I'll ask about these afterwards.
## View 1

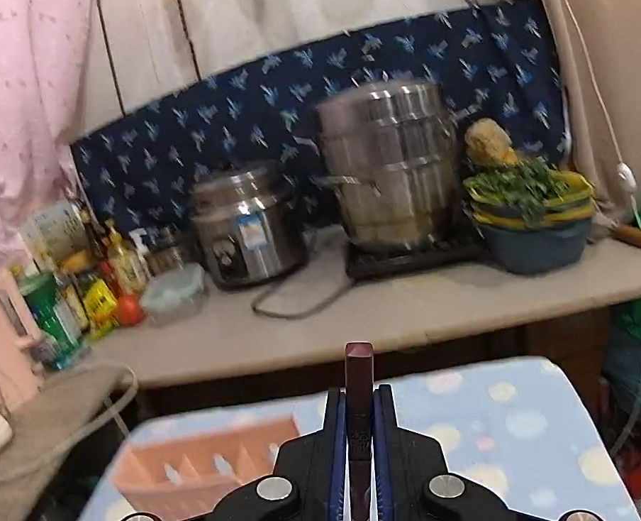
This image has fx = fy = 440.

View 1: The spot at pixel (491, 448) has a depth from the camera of 43.4cm.
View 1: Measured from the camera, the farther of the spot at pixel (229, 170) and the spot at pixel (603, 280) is the spot at pixel (229, 170).
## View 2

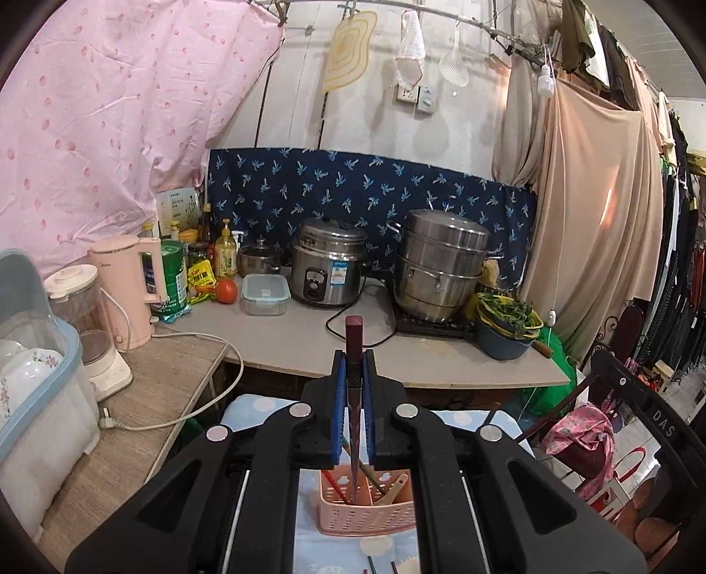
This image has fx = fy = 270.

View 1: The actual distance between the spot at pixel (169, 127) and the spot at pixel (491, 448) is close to 114.6cm.
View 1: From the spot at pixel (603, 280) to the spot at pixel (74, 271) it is 126.0cm.
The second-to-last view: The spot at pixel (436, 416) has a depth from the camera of 51.5cm.
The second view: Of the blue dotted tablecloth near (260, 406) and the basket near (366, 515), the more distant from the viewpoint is the blue dotted tablecloth.
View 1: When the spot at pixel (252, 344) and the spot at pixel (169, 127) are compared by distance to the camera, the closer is the spot at pixel (252, 344).
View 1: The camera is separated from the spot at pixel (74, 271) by 109.5cm.
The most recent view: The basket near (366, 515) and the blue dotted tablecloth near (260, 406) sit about 35.2cm from each other.
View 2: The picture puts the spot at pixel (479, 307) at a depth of 81.8cm.
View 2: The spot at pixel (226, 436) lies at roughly 6.1cm from the camera.
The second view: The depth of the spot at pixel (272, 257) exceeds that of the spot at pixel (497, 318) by 27.5cm.
